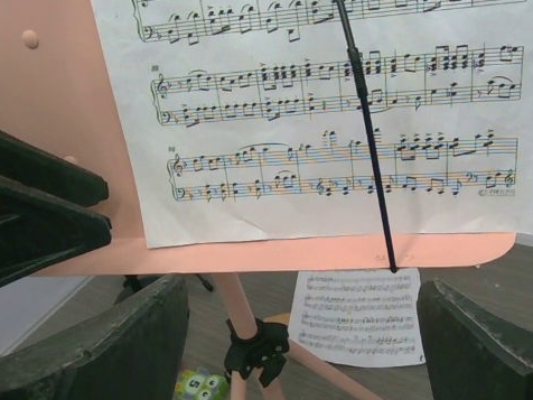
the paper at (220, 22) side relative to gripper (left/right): left
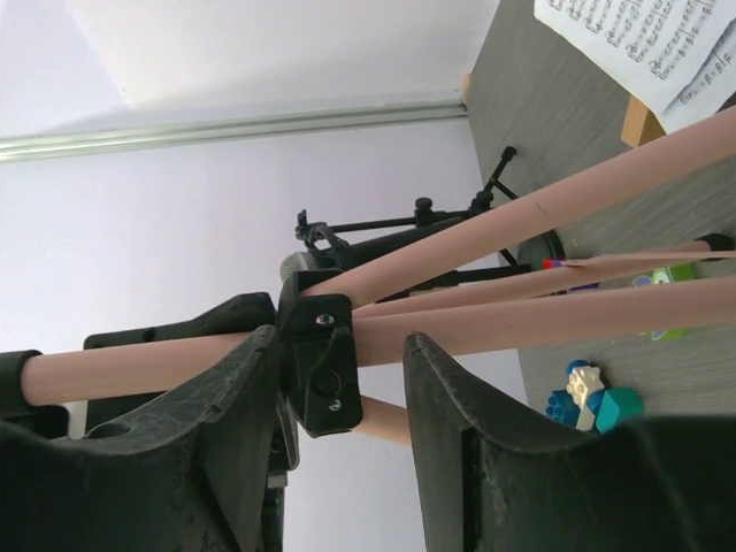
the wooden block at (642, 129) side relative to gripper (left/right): right
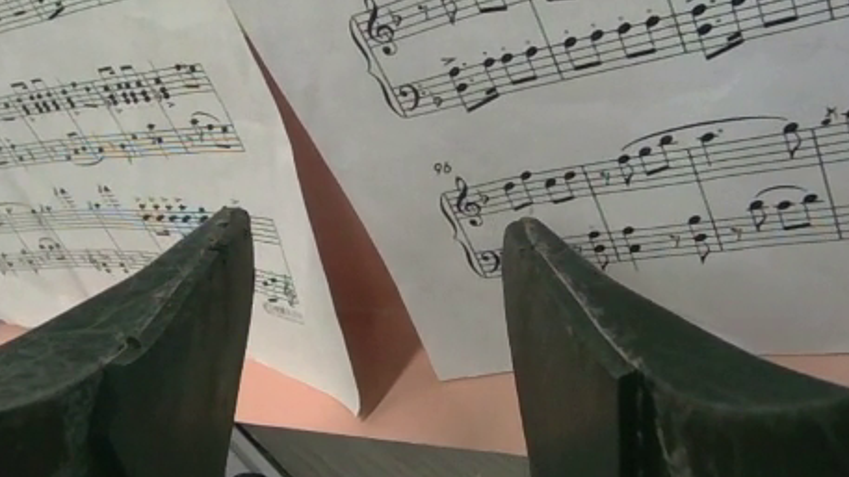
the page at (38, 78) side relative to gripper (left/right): left
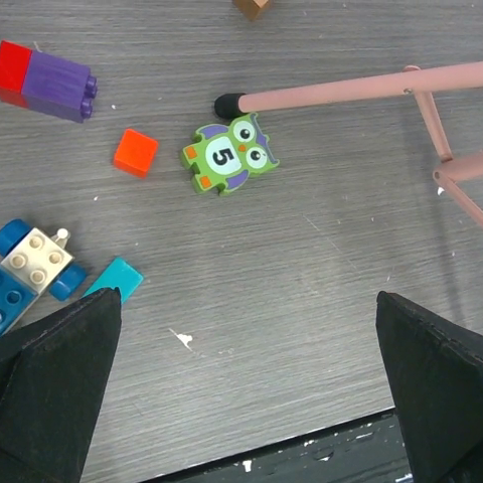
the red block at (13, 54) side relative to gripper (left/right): left
